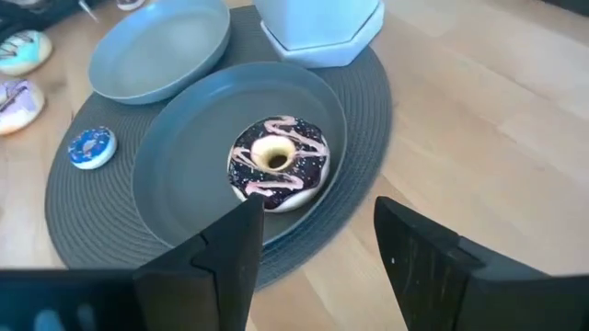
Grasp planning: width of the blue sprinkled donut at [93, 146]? About 5.0 centimeters.
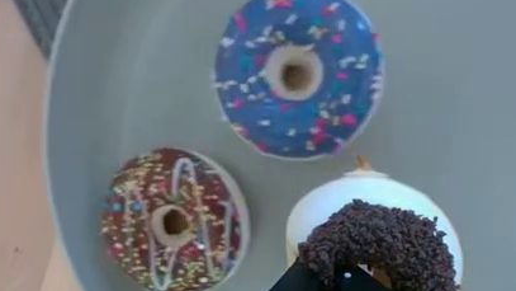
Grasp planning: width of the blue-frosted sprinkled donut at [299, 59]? About 4.6 centimeters.
